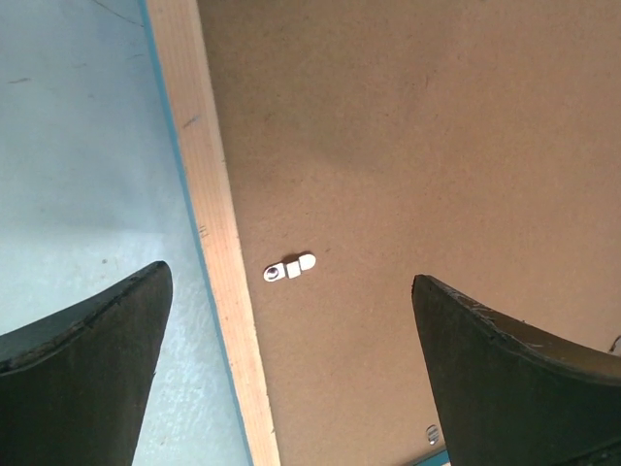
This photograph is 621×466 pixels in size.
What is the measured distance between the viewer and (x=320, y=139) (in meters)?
0.174

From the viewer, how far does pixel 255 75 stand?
15.1cm

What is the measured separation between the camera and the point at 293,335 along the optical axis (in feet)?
0.698

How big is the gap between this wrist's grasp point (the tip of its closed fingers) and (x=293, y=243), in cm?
4.2

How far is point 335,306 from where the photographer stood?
21.7cm

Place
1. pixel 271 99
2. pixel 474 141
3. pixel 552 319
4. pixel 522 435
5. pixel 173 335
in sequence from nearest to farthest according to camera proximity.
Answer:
pixel 522 435, pixel 271 99, pixel 173 335, pixel 474 141, pixel 552 319

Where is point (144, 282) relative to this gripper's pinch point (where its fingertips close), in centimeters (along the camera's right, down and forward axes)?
(-4.5, -0.3, -2.1)

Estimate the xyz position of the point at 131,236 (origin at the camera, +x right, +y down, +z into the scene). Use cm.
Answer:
(-6.9, 0.1, 15.7)

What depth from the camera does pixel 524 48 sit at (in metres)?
0.195

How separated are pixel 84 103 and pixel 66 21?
0.94 inches

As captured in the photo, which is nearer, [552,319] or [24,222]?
[24,222]

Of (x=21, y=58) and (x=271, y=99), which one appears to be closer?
(x=21, y=58)

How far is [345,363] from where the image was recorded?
0.237 metres

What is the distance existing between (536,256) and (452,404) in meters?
0.188

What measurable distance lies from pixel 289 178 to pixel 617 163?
0.216m

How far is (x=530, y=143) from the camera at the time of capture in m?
0.223

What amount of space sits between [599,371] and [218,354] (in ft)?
0.541

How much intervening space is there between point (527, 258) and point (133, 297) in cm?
23.8

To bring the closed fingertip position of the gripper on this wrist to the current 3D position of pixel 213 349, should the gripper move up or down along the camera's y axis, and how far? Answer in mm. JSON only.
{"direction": "down", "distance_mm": 37}

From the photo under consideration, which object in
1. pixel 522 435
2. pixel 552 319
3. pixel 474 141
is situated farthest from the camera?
pixel 552 319

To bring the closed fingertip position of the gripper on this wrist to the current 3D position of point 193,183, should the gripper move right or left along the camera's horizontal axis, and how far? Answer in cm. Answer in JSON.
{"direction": "left", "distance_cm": 3.8}

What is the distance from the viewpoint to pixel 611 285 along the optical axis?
0.325 m

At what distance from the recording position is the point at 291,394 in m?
0.230

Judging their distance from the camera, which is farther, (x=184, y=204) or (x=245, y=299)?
(x=245, y=299)

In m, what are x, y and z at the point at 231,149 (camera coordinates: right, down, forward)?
(-0.031, -0.032, 0.159)

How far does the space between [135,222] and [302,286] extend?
8.3cm

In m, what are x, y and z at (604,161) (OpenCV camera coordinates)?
(0.176, -0.043, 0.255)
